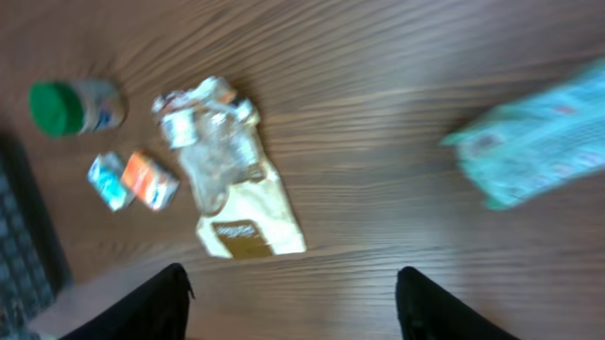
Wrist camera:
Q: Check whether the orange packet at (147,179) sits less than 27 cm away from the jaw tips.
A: No.
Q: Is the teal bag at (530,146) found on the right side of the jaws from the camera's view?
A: Yes.
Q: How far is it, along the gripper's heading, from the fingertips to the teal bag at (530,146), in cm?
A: About 15 cm.
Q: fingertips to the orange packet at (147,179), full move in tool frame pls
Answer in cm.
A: Left 21 cm, then down 11 cm, then forward 30 cm.
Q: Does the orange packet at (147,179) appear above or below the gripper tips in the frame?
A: Above.
